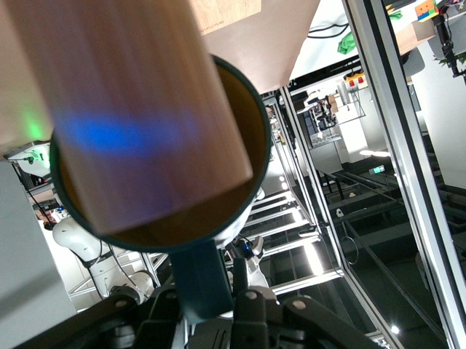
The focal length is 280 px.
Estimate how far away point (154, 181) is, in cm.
8.2
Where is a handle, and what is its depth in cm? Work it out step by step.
Position in the image: (198, 267)
Opposite edges: (177, 288), (226, 276)
Size in pixels = √((226 - 177)² + (288 - 276)²) = 50 px
Real size ≈ 1.9 cm
Distance from the camera = focal length × real size / size in pixels = 280 × 1.9 / 50 = 10.6 cm
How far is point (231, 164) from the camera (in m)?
0.088
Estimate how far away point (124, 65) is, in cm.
7.7
